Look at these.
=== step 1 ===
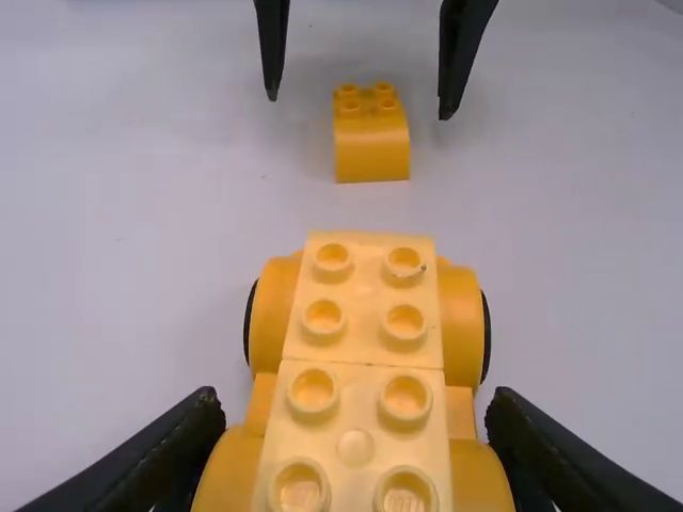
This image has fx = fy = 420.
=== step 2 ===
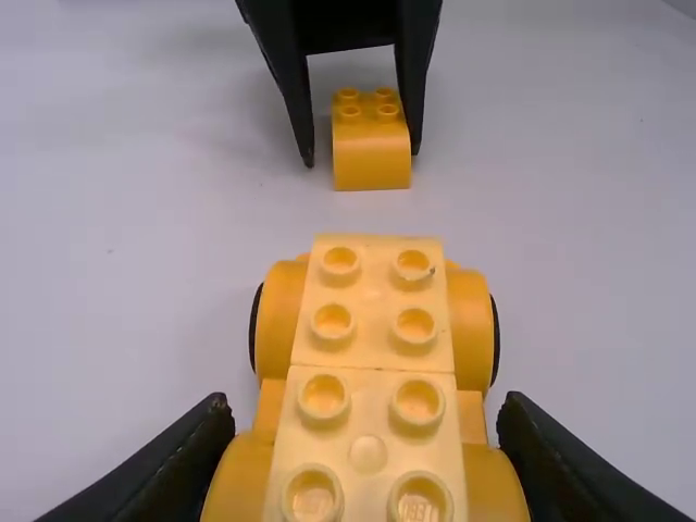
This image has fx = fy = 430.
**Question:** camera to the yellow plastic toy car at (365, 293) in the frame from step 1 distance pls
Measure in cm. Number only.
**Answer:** 9.0

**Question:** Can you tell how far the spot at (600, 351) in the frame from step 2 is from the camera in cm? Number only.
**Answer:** 12.8

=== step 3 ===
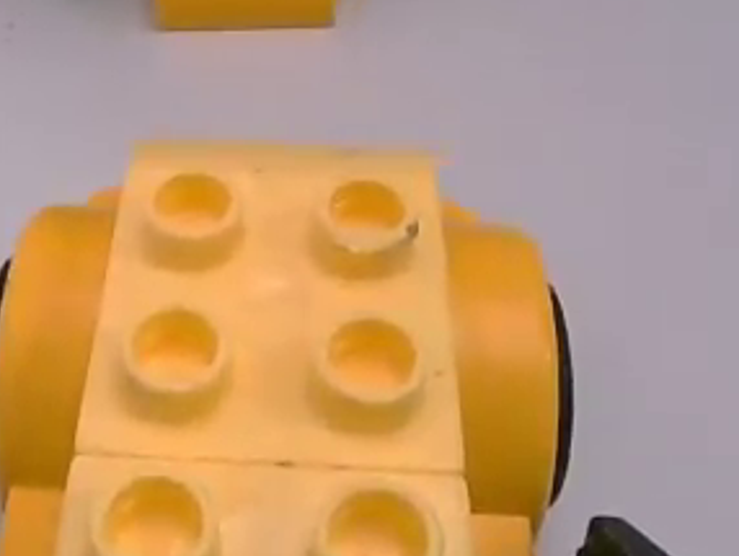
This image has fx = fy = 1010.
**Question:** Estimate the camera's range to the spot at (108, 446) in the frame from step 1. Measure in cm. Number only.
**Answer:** 10.7

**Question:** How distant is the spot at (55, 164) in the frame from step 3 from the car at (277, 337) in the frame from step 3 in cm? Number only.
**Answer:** 7.9

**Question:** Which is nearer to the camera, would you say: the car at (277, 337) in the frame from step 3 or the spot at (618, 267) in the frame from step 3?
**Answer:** car at (277, 337) in the frame from step 3

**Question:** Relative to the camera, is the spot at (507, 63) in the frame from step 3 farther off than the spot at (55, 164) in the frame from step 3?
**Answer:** Yes.

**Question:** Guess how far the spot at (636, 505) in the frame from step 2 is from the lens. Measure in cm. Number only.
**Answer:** 5.5

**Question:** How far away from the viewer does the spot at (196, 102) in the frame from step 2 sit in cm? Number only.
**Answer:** 23.0

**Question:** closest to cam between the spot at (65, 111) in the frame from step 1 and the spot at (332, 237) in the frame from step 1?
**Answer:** spot at (332, 237) in the frame from step 1

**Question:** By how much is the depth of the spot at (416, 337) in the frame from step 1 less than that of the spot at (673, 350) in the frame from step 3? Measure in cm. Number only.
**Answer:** 6.3

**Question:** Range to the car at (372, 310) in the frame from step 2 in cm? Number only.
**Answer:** 8.8

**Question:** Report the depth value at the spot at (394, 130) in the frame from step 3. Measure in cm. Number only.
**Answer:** 16.4

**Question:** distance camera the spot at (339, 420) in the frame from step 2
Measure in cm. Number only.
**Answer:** 7.2

